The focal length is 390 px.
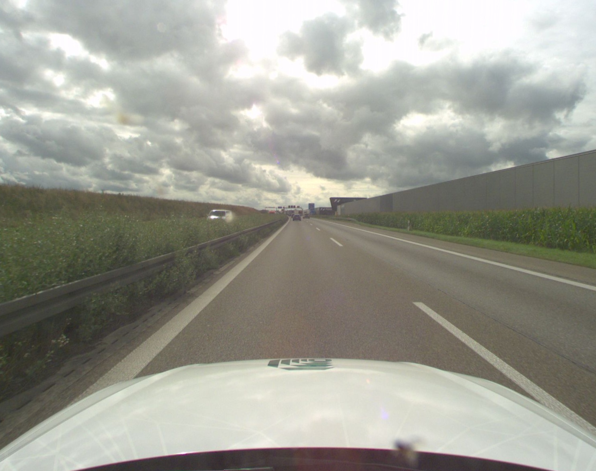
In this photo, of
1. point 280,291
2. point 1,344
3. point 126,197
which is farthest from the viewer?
point 126,197

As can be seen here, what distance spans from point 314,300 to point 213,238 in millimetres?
6168

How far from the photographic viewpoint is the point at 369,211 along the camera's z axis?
69.8 metres

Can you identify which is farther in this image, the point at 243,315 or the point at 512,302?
the point at 512,302

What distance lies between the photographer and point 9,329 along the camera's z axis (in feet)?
11.3

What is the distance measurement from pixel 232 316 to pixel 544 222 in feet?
68.4

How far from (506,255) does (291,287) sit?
9507mm

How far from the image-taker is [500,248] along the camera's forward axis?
16.5 m

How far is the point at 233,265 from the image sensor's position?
39.6 ft

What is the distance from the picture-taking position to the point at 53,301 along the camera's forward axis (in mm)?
4406

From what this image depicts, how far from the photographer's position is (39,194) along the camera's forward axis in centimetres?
4064

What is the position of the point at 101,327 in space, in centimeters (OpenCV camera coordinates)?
(-250, 115, 503)

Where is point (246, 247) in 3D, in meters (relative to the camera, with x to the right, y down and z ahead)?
(-2.29, 0.51, 17.40)

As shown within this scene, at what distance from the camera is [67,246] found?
4.96 metres

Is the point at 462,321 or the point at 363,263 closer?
the point at 462,321

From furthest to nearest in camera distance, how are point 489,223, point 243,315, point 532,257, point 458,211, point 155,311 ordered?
point 458,211
point 489,223
point 532,257
point 155,311
point 243,315

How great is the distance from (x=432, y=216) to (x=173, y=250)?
3476 centimetres

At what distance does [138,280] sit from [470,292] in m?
6.02

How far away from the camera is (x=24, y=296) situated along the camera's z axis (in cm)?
391

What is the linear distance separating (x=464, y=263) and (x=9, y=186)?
144 feet

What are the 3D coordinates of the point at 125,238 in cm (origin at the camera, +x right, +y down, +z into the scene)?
(-273, 4, 616)

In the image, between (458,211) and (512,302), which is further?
(458,211)

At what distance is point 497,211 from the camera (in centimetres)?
2763
